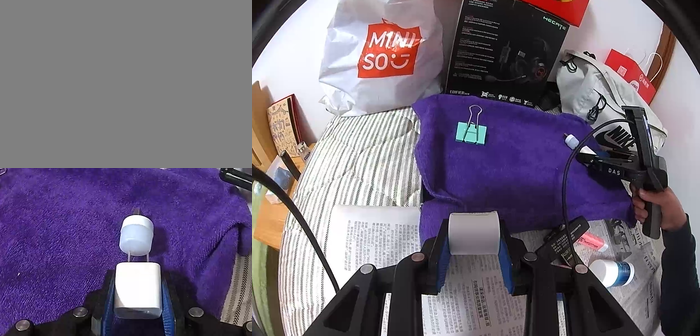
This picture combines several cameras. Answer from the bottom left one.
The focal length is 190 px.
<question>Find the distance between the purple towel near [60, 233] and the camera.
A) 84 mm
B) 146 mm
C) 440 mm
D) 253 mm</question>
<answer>B) 146 mm</answer>
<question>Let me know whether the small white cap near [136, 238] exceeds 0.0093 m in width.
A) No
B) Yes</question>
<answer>B) Yes</answer>
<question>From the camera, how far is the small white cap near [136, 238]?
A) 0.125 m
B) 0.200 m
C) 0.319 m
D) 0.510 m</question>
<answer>A) 0.125 m</answer>
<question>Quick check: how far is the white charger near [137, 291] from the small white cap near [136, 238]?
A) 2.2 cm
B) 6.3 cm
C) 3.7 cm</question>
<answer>C) 3.7 cm</answer>
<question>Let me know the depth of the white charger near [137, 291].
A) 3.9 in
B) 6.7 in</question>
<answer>A) 3.9 in</answer>
